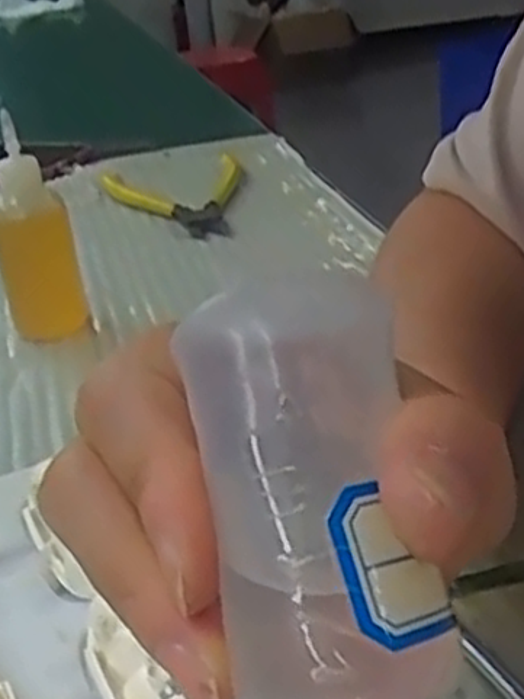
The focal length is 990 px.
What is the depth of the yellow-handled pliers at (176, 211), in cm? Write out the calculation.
Edge pixels: (105, 191), (243, 169)
Actual size parallel to the image plane ~ 9.4 cm
Size in the image = sqrt((243 - 105)**2 + (191 - 169)**2) = 140 px
Distance from the camera = focal length * actual size / size in the image = 990 * 9.4 / 140 = 66.5 cm
